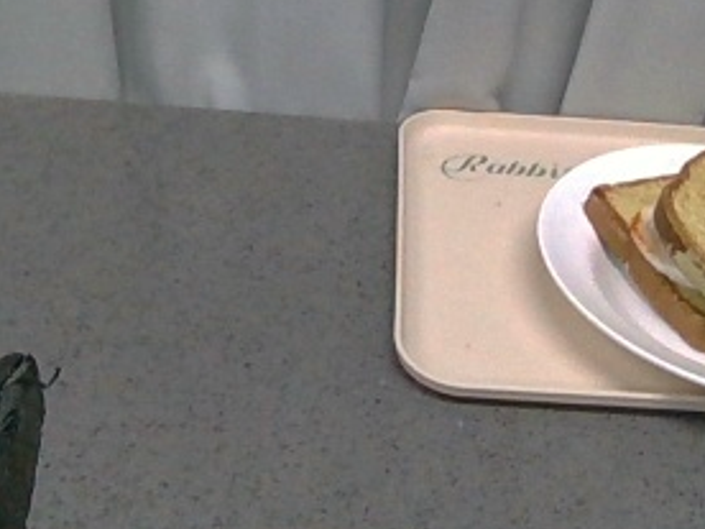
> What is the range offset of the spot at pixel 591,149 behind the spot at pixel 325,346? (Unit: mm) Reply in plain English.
The gap is 167 millimeters.
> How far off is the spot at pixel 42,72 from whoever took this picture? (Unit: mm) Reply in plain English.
It's about 699 millimeters away.
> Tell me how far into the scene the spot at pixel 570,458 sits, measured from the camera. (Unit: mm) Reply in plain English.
The depth is 461 millimeters.
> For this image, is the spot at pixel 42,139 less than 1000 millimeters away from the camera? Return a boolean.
True
